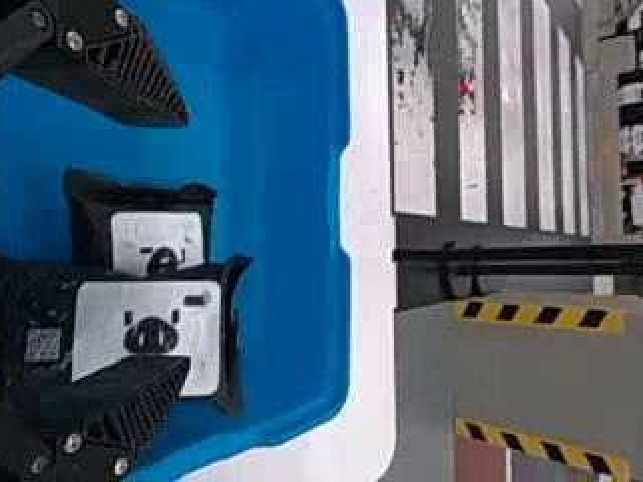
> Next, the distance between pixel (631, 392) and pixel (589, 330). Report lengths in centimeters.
It's about 28.9 cm.
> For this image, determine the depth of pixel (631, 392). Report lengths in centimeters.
The camera is 175.4 cm from pixel (631, 392).
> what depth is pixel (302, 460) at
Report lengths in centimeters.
That's 39.5 cm.
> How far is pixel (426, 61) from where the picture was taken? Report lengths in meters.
The depth is 2.250 m.
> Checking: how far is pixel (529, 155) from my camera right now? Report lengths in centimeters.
Looks like 360.0 cm.
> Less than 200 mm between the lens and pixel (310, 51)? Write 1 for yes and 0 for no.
0
